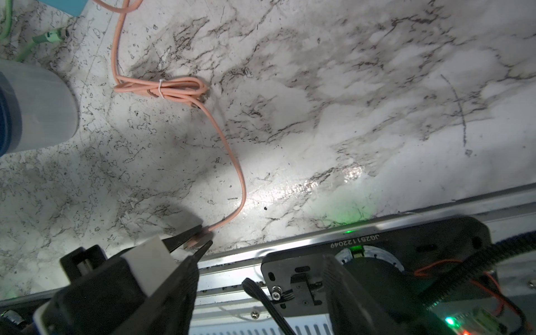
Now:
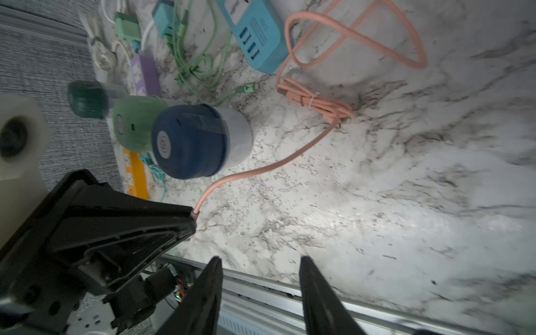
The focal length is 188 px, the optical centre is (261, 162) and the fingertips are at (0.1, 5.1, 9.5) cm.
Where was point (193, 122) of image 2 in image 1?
out of view
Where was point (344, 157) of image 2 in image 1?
[175, 107]
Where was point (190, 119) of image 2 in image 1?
out of view
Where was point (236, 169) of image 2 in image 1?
[68, 149]
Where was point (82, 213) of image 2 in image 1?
out of view
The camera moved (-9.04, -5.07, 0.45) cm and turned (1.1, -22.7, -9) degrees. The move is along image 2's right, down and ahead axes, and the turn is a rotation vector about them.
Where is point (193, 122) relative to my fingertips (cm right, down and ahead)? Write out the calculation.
Same point in image 1: out of view, so can't triangulate
Depth by eye ~ 20.4 cm
Right of the camera ~ -7.4 cm
Down from the camera ~ -4.1 cm
Offset = (right, down, depth) - fingertips = (-7.4, -4.1, 20.4) - (0.1, 5.1, 9.5) = (-7.5, -9.2, 10.9) cm
Would closing now pinch that exact spot? no
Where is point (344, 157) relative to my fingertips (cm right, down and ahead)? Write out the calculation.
Same point in image 1: (175, 107)
Lens distortion: small
With the camera's turn undone = (175, 107) rotated by (-1.1, 22.7, 9) degrees = (263, 109)
Parallax in x = 263 - 344 = -81 px
Pixels from centre = 263 - 261 = 2 px
Depth = (focal length * move right - pixels from centre * move ahead) / parallax = (188 * (-9.04) - 2 * 0.45) / (-81) = (-1699.52 - 0.9) / (-81) = -1700.42 / (-81) = 21.0 cm
Right of the camera = (x - centre x) * depth / focal length = (344 - 261) * 21.0 / 188 = 9.3 cm
Down from the camera = (y - centre y) * depth / focal length = (157 - 162) * 21.0 / 188 = -0.6 cm
Offset = (right, down, depth) - fingertips = (9.3, -0.6, 21.0) - (0.1, 5.1, 9.5) = (9.2, -5.7, 11.5) cm
Would closing now pinch that exact spot? no
